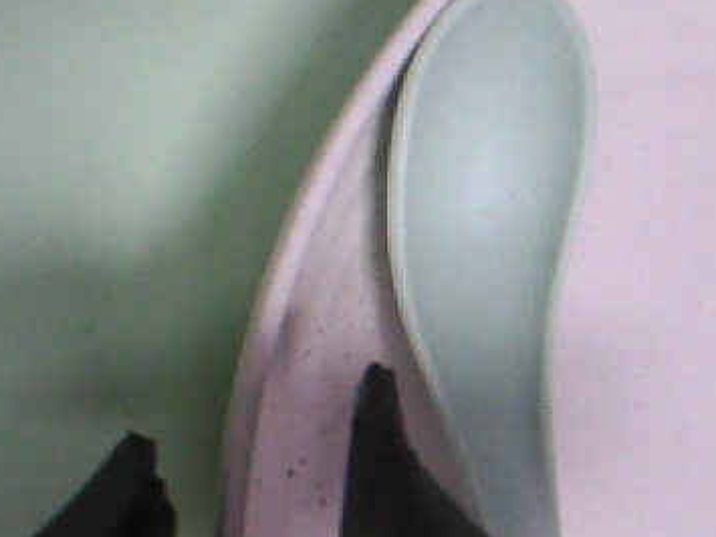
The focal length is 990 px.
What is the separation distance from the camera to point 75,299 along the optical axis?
0.437ft

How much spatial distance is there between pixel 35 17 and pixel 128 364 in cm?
4.9

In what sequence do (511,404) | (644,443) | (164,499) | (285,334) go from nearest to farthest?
(164,499) → (285,334) → (511,404) → (644,443)

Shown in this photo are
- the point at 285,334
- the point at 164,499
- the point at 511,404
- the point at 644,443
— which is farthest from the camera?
the point at 644,443

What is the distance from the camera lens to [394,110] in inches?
5.81

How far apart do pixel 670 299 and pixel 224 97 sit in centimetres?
9.6

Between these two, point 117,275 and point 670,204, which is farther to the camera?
point 670,204

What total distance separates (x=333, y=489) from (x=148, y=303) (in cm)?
4.0

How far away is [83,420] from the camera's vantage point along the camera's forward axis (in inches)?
5.28

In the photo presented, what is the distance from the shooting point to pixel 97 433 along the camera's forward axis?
0.135 metres

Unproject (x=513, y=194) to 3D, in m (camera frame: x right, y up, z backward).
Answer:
(0.025, 0.012, -0.161)

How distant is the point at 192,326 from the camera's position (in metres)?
0.142

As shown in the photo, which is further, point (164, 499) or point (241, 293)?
point (241, 293)

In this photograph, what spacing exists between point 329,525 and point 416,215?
49mm

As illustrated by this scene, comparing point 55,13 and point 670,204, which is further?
point 670,204

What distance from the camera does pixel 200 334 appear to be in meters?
0.143

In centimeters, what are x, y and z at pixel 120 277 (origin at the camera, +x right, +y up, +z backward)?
(-3.3, -0.1, -13.6)

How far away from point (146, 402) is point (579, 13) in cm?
9.8

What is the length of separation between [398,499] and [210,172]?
5.9cm

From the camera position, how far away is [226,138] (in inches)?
5.68

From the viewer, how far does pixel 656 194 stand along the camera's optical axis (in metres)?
0.188

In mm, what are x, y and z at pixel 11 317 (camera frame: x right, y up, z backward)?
(-46, -7, -129)

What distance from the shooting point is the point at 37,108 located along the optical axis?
131 mm
